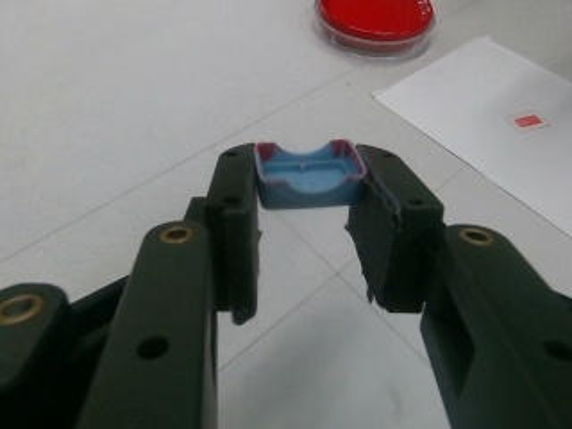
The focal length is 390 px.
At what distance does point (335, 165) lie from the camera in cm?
8.8

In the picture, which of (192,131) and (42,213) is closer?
(42,213)

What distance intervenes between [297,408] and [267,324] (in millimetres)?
31

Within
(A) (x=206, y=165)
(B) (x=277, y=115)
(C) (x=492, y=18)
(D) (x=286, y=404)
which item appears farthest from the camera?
(C) (x=492, y=18)

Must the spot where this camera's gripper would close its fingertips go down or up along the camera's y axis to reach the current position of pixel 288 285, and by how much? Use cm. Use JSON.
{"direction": "down", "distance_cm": 3.3}

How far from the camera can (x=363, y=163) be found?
8.6 centimetres

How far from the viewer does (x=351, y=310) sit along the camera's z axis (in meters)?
0.153

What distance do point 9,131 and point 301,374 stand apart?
0.190 metres

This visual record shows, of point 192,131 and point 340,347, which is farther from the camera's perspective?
point 192,131

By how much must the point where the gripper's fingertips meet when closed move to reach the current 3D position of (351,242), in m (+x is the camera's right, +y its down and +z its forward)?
(0.026, 0.017, 0.062)

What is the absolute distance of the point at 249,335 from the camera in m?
0.145

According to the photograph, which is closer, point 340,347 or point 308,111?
point 340,347

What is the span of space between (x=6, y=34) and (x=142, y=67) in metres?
0.098

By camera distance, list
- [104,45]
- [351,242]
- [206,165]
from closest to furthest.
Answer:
1. [351,242]
2. [206,165]
3. [104,45]

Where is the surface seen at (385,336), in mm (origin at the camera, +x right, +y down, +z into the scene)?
(37, 46, 147)

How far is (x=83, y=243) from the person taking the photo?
0.536ft

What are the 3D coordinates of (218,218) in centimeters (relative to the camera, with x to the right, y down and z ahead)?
(-1.3, 0.1, 7.5)

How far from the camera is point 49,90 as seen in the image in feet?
0.715

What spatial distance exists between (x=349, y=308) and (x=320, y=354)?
0.86 inches

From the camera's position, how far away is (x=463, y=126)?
0.216m

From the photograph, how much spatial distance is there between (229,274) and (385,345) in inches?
3.61

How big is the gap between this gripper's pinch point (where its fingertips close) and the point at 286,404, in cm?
7.4

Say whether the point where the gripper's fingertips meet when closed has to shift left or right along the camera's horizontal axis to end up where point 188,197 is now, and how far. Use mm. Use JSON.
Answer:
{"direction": "left", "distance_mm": 48}

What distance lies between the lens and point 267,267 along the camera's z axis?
162mm

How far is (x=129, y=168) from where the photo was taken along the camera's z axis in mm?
188

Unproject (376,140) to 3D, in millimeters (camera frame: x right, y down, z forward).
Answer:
(48, -39, 207)
